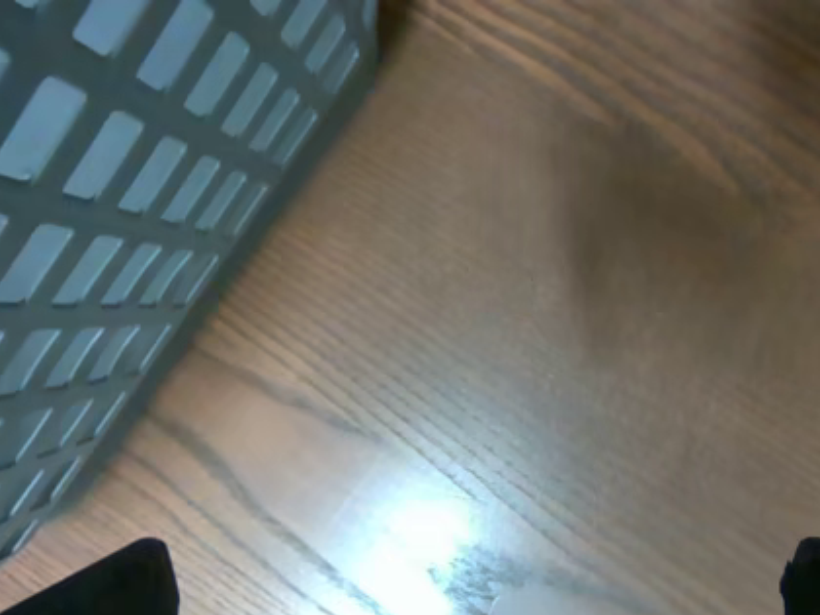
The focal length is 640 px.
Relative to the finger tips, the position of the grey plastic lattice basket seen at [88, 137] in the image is higher.
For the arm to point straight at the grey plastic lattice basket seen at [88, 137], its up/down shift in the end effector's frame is 51 mm up.
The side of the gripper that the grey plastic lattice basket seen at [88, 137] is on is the left.
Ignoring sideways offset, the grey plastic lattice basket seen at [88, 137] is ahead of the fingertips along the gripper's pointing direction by 100 mm.
